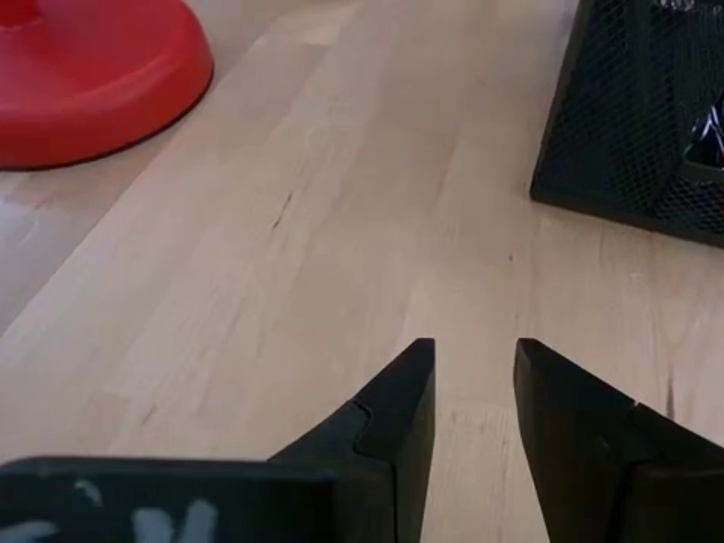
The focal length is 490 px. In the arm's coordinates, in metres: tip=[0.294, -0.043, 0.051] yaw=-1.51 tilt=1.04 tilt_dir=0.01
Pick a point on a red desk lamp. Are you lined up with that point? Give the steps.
Red desk lamp: pixel (65, 76)
Spot straight below the gripper: (433, 456)
Error right in the image ≈ -0.174 m
Error up in the image ≈ 0.165 m
Image right, in the arm's axes = (cos(yaw), sin(yaw)) = (cos(-1.51), sin(-1.51)) = (0.061, -0.998)
Image up, in the arm's axes = (-sin(yaw), cos(yaw)) = (0.998, 0.061)
Move = error right · image right + error up · image up = -0.174 · (0.061, -0.998) + 0.165 · (0.998, 0.061) = (0.154, 0.184) m
Goal = tip + move = (0.294, -0.043) + (0.154, 0.184) = (0.448, 0.141) m
Distance to move = √(0.154² + 0.184²) = 0.240 m
Lined up (within 0.02 m)? 0.240 ≥ 0.02, so no
